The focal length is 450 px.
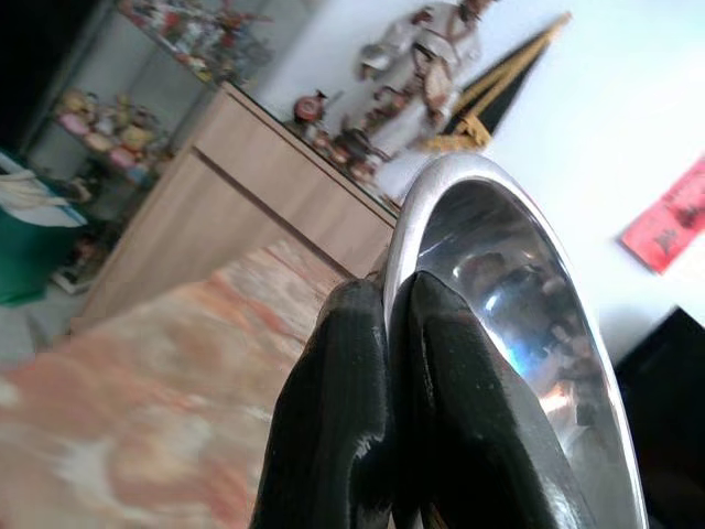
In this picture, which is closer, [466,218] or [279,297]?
[466,218]

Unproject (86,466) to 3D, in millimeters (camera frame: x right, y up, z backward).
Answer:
(-153, -116, -254)

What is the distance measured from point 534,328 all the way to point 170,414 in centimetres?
26.3

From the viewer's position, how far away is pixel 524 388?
0.216 feet

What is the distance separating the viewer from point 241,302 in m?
0.557

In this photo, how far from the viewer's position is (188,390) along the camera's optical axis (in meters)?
0.362

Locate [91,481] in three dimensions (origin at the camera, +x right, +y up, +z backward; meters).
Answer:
(-0.147, -0.122, -0.249)

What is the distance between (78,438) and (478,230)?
0.847ft

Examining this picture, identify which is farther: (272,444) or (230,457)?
(230,457)

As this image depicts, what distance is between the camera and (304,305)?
69.9 centimetres

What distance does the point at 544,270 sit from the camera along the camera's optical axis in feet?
0.676

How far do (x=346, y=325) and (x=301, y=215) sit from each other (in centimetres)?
101.7

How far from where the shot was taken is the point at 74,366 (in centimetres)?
30.3

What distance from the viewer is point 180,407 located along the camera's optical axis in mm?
341

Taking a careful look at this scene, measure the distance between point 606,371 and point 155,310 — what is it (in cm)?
36.9

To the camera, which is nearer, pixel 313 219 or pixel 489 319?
pixel 489 319

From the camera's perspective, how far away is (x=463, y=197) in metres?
0.154

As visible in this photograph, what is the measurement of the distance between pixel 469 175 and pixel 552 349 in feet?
0.367

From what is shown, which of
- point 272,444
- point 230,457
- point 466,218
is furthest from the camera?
point 230,457

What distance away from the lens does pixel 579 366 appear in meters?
0.210

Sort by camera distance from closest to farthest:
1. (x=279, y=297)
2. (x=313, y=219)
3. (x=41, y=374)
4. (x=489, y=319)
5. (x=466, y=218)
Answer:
1. (x=466, y=218)
2. (x=489, y=319)
3. (x=41, y=374)
4. (x=279, y=297)
5. (x=313, y=219)

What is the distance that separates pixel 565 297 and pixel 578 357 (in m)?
0.030

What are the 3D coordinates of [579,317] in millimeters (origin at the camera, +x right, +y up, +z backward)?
(107, -25, -211)
